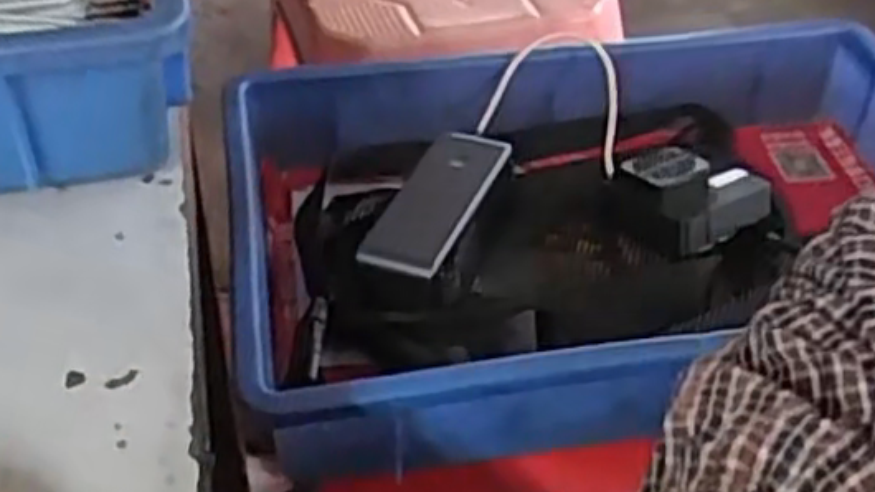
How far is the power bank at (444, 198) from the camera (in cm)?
63.0
